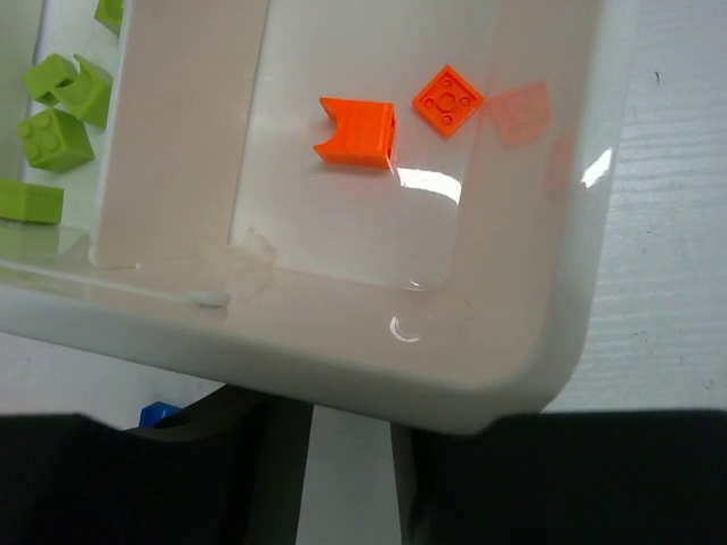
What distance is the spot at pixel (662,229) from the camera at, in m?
~0.138m
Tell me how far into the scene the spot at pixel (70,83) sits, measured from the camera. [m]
~0.158m
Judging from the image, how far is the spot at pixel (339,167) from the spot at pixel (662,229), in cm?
~10.4cm
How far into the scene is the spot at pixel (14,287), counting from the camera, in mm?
~72mm
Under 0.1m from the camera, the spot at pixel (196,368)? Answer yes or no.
yes
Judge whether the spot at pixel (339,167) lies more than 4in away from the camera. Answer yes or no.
yes
